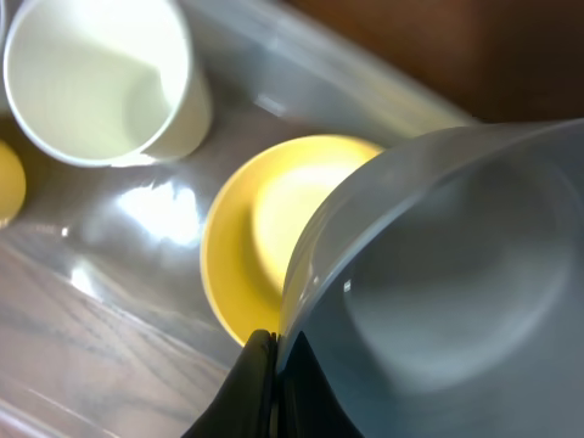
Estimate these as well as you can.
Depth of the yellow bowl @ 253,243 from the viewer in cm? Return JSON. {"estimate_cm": 22.9}
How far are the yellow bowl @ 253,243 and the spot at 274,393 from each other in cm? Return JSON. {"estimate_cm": 16.0}
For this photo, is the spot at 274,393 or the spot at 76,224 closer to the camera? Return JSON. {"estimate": "spot at 274,393"}
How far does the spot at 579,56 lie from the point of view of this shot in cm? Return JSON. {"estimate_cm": 24.1}
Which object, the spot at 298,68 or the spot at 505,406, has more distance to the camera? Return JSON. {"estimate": "spot at 298,68"}
